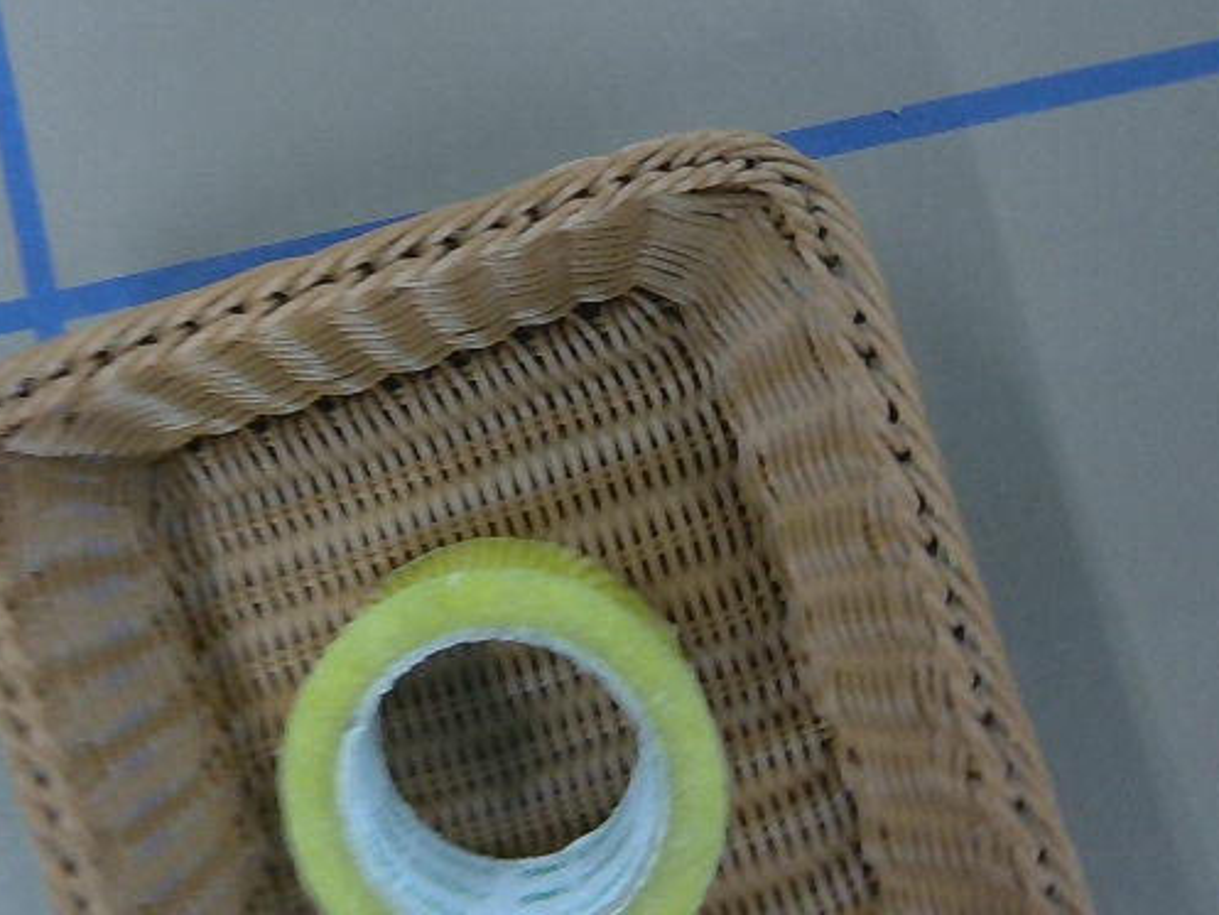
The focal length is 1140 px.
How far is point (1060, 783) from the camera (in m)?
0.37
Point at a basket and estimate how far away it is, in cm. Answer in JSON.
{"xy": [631, 356], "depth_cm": 36.5}
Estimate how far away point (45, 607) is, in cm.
31.3
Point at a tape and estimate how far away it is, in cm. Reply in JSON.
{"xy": [369, 859], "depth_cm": 31.4}
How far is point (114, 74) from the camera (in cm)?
39.2
